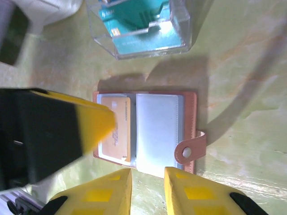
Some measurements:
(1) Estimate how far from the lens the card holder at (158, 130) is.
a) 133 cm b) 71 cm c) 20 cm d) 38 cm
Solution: c)
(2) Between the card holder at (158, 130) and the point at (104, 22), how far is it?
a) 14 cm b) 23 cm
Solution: a)
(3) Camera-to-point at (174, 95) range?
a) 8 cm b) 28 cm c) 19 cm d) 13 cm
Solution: c)
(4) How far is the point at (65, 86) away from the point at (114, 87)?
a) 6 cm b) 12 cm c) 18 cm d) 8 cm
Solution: b)
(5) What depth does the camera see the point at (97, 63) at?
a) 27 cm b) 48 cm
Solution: a)
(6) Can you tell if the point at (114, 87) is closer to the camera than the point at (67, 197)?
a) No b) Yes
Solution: a)
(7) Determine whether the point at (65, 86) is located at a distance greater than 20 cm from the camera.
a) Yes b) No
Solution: a)
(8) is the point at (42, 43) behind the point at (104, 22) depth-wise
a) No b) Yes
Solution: b)
